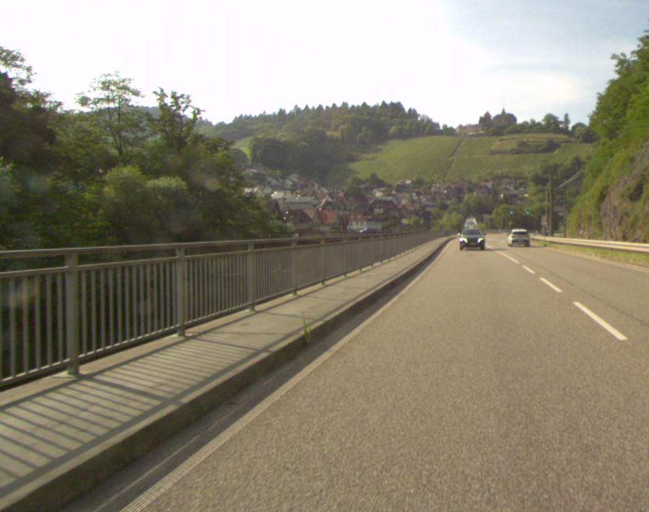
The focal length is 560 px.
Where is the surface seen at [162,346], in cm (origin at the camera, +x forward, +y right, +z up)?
(775, -179, -109)

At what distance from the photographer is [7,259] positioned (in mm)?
36387

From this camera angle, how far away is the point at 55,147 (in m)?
53.2

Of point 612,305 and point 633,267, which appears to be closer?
point 612,305

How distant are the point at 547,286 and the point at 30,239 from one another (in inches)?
1194

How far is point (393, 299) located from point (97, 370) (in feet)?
27.5

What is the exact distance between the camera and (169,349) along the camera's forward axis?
26.3 feet

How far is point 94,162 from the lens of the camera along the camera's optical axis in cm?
6280

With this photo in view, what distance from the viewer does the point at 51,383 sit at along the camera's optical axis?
6.12 m

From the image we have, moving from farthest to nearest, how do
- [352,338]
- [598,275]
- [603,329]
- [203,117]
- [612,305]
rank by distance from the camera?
1. [203,117]
2. [598,275]
3. [612,305]
4. [352,338]
5. [603,329]

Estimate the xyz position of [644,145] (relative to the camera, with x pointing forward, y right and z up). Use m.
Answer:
(48.00, 30.72, 10.68)

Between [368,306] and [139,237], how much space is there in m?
43.5

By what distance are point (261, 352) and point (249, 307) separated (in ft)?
8.55

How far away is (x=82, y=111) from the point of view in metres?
61.7

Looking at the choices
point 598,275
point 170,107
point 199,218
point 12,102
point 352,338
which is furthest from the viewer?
point 170,107

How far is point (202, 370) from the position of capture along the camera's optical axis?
6918 mm

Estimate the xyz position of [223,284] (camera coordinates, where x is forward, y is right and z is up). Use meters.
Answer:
(9.30, -1.35, -0.42)

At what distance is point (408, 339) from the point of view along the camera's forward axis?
8.82m

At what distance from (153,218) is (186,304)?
48.8 m

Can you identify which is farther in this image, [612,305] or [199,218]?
[199,218]

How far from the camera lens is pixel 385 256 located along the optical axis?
2399cm

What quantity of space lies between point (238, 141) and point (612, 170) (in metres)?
48.3

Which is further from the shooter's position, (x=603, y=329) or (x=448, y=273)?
(x=448, y=273)
